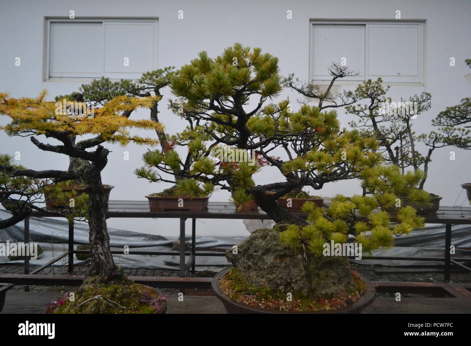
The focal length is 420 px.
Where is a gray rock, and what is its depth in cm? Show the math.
Location: (288, 267)
Endpoints: (227, 250), (354, 285)
Size in the image = √((354 - 227)² + (285 - 250)²) = 132 px
True size ≈ 44.3 cm
Depth = focal length × true size / size in the image = 420 × 44.3 / 132 = 141.0 cm
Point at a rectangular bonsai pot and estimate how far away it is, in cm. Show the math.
Location: (79, 192)
Endpoints: (44, 201), (114, 187)
Size in the image = √((114 - 44)² + (201 - 187)²) = 71 px
True size ≈ 41.2 cm
Depth = focal length × true size / size in the image = 420 × 41.2 / 71 = 243.7 cm
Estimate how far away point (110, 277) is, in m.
1.41
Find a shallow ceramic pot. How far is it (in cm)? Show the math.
Location: (247, 309)
Endpoints: (215, 295), (372, 302)
Size in the image = √((372 - 215)² + (302 - 295)²) = 157 px
True size ≈ 50.4 cm
Depth = focal length × true size / size in the image = 420 × 50.4 / 157 = 134.8 cm
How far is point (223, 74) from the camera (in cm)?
119.9
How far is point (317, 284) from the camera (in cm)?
137.7
